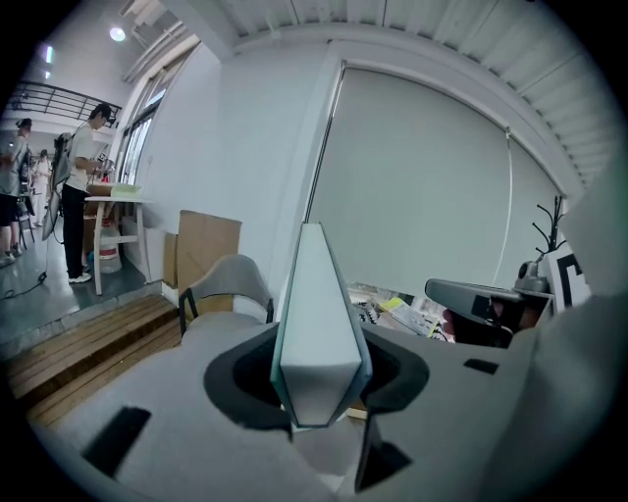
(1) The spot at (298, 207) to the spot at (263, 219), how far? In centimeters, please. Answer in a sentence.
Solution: The straight-line distance between the spot at (298, 207) and the spot at (263, 219) is 23.6 centimeters.
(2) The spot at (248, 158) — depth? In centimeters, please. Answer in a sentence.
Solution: The distance from the camera to the spot at (248, 158) is 84.7 centimeters.
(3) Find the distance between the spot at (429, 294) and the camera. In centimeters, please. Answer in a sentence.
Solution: Looking through the camera, the spot at (429, 294) is about 14.9 centimeters away.
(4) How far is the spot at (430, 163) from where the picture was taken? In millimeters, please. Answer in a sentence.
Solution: From where the picture was taken, the spot at (430, 163) is about 824 millimeters away.
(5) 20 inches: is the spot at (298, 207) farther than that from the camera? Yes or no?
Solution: yes
